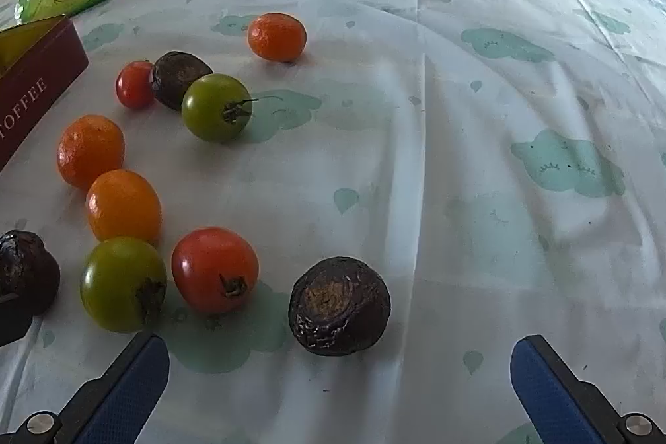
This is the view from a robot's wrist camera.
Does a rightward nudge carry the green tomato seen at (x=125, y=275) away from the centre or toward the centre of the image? toward the centre
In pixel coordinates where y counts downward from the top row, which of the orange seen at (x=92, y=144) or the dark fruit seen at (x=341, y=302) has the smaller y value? the orange
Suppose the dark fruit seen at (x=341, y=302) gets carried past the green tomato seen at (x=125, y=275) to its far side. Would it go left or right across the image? left
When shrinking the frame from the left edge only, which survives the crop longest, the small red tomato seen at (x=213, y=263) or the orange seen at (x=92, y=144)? the small red tomato
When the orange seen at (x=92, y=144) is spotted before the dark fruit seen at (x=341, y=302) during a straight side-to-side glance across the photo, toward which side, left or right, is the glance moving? right
